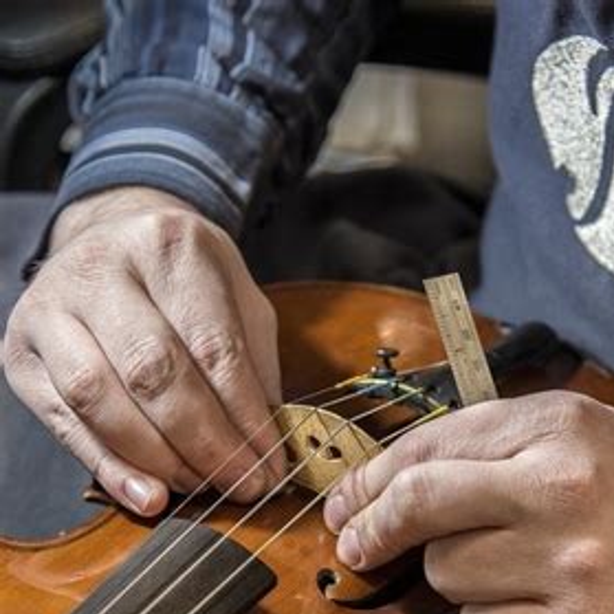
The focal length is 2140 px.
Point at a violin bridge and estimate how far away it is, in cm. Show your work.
Location: (322, 445)
Opposite edges: (276, 421), (359, 463)
Size in pixels = sqrt((359 - 276)^2 + (463 - 421)^2) = 93 px
Real size ≈ 3.6 cm
Distance from the camera = focal length * real size / size in pixels = 2140 * 3.6 / 93 = 82.8 cm
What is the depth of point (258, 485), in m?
0.815
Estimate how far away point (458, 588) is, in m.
0.750
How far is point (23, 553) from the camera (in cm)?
79.8
